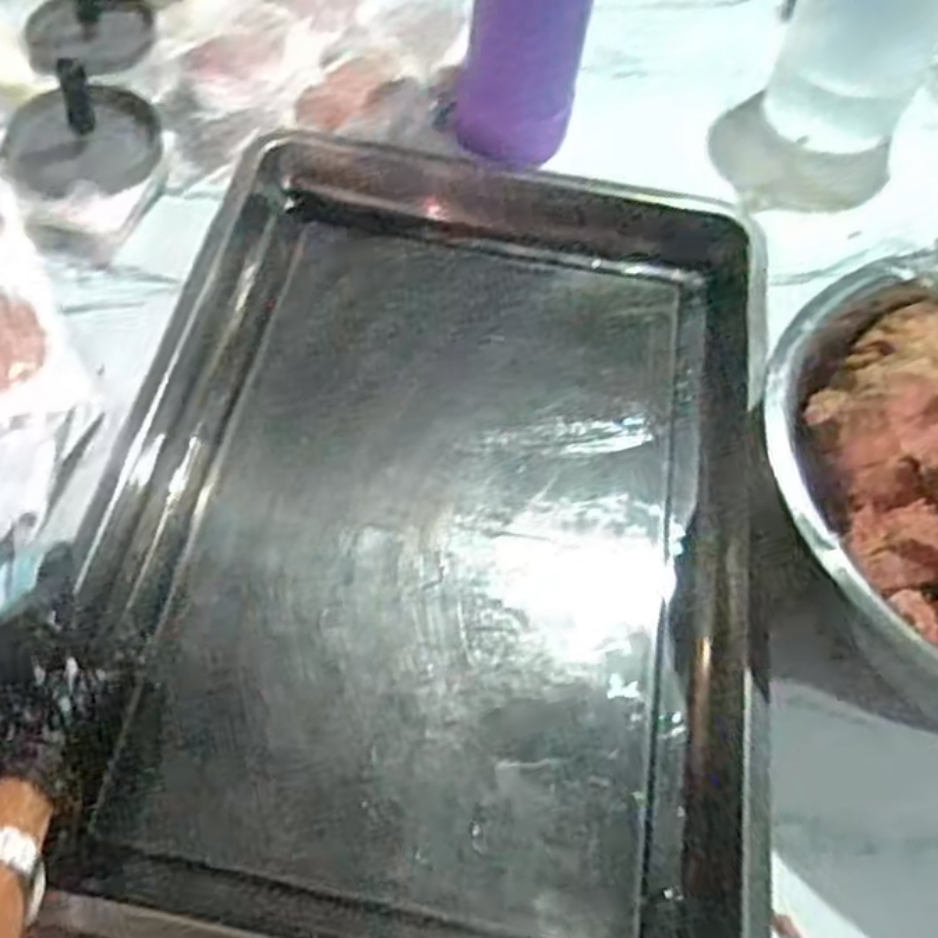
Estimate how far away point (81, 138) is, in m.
0.720
